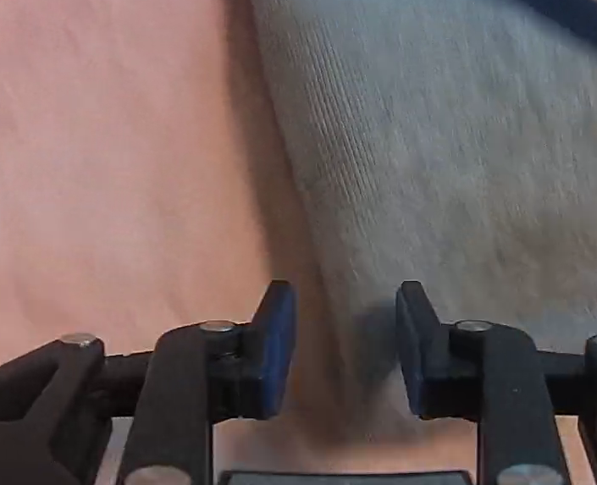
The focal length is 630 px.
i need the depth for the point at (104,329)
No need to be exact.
roughly 186 mm
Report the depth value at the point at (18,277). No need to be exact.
roughly 190 mm
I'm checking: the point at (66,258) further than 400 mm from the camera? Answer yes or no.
no
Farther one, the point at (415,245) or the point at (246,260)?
the point at (246,260)
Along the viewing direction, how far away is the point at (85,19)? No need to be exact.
roughly 265 mm
